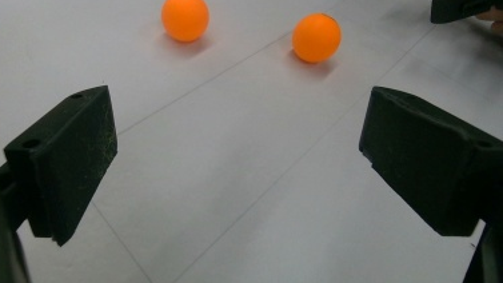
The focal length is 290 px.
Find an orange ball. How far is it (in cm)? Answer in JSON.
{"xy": [186, 8], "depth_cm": 22.9}
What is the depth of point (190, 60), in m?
0.24
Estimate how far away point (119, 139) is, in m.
0.19
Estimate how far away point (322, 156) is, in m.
0.20
